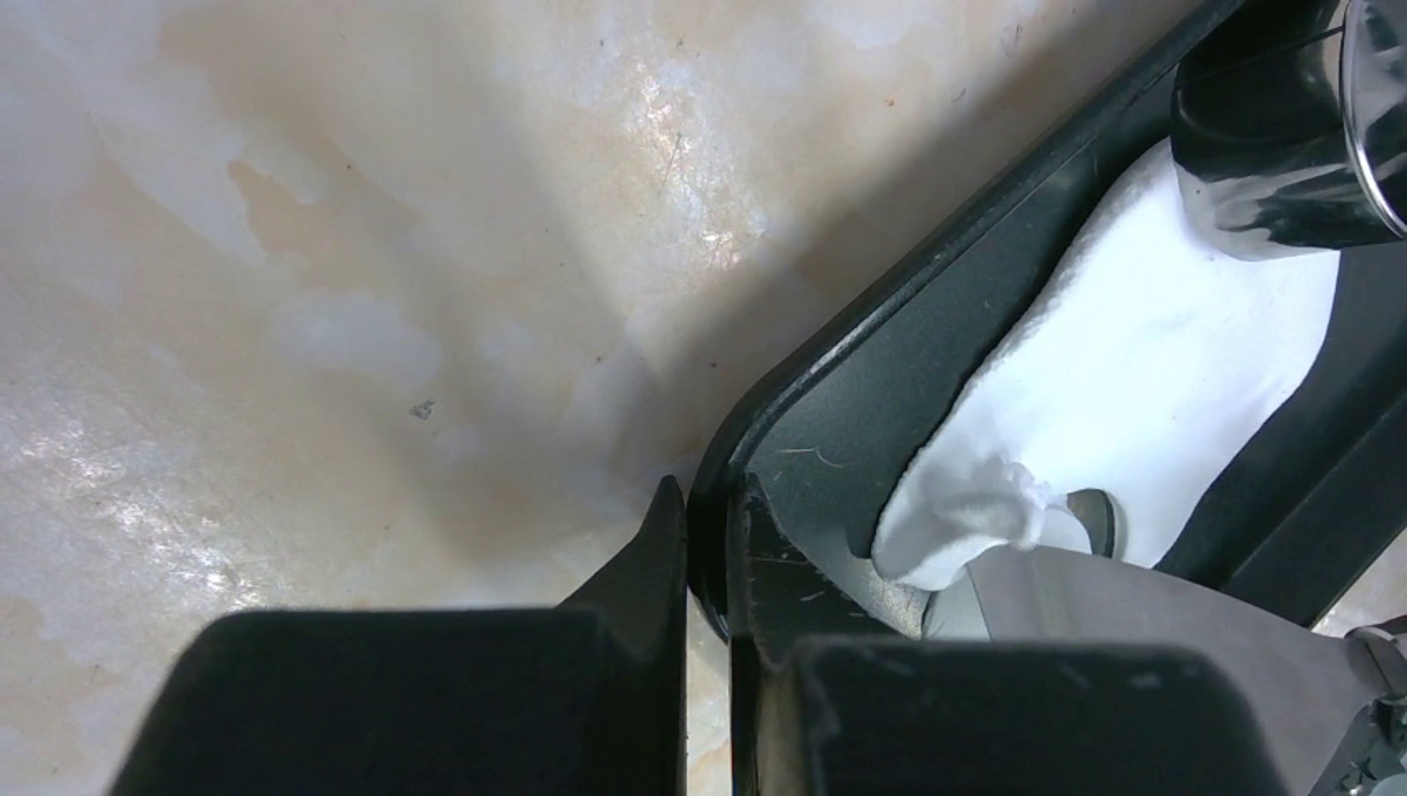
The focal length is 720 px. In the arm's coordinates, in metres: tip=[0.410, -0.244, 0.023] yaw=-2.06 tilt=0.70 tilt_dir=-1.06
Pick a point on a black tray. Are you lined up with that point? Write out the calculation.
Black tray: pixel (1301, 509)
Going straight down, the gripper lands at: (708, 484)
Error right in the picture ≈ 0.265 m
Error up in the picture ≈ -0.063 m
Picture right, in the arm's axes = (cos(yaw), sin(yaw)) = (cos(-2.06), sin(-2.06)) = (-0.470, -0.883)
Picture up, in the arm's axes = (-sin(yaw), cos(yaw)) = (0.883, -0.470)
Move = error right · picture right + error up · picture up = 0.265 · (-0.470, -0.883) + (-0.063) · (0.883, -0.470) = (-0.180, -0.204) m
New position = tip + move = (0.410, -0.244) + (-0.180, -0.204) = (0.230, -0.448) m
Length of the move = √((-0.180)² + (-0.204)²) = 0.272 m
Lined up (within 0.02 m)? 0.272 ≥ 0.02, so no
